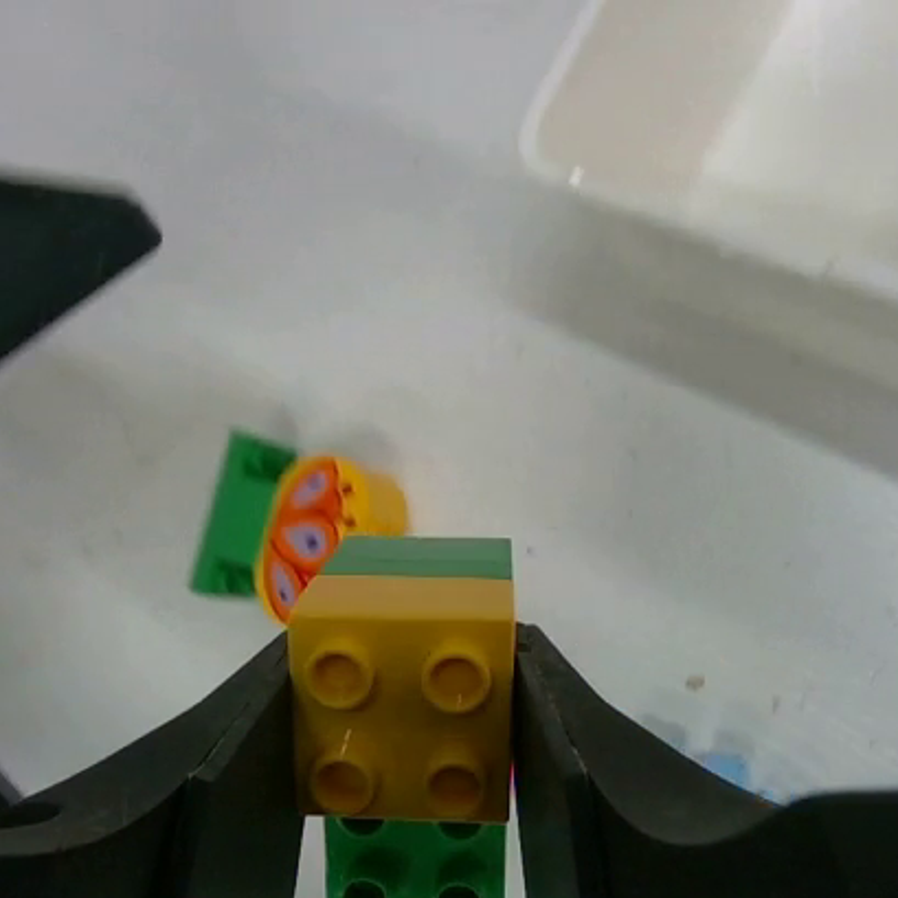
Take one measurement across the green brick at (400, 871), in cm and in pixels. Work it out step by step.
Actual size ≈ 3.0 cm
Opposite edges: (326, 868), (504, 876)
Apparent size = √((504 − 326)² + (876 − 868)²) = 178 px
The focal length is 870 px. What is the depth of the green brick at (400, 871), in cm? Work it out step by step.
Depth = focal length × actual size ÷ apparent size = 870 × 3.0 ÷ 178 = 14.7 cm
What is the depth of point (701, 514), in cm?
28.0
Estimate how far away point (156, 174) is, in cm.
40.1
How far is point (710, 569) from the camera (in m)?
0.277
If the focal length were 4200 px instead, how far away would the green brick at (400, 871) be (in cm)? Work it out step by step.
Depth = focal length × actual size ÷ apparent size = 4200 × 3.0 ÷ 178 = 70.8 cm
